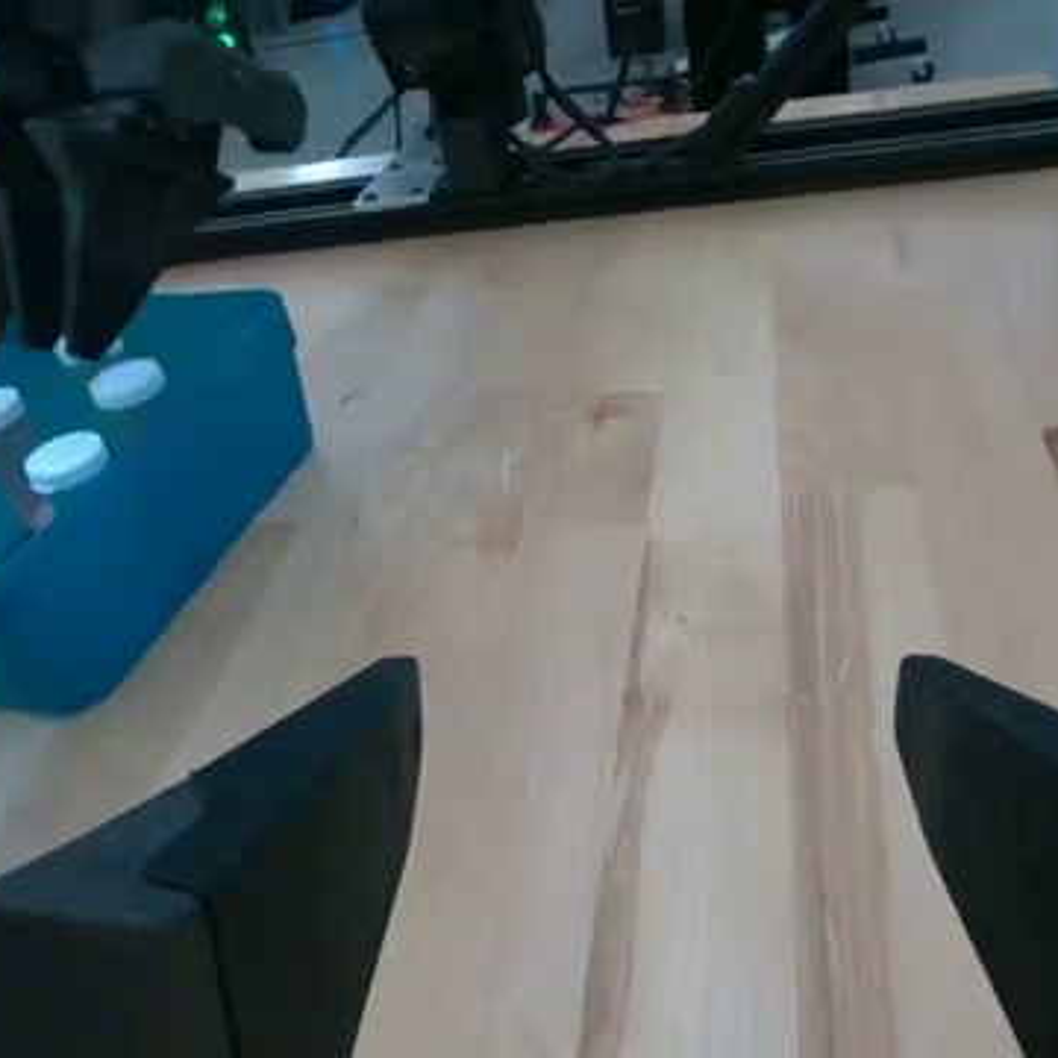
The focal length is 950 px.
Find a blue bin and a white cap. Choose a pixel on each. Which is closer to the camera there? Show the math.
Blue bin: pixel (24, 642), depth ≈ 28.7 cm
White cap: pixel (63, 465), depth ≈ 31.7 cm
Comparison: 28.7 < 31.7
Answer: blue bin
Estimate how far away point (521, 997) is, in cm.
21.6
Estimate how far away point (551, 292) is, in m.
0.503
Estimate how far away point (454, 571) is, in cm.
33.9
